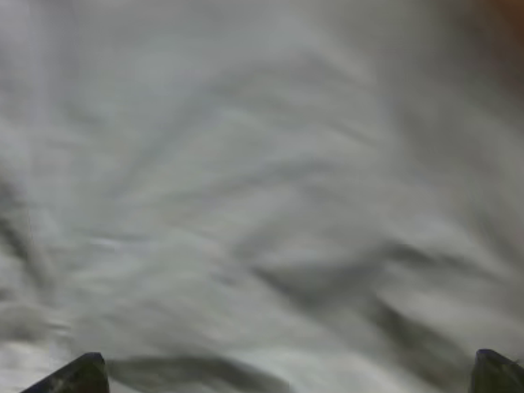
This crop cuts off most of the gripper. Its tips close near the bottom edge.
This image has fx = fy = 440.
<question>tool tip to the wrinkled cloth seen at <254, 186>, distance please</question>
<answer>It's 5.8 in.</answer>
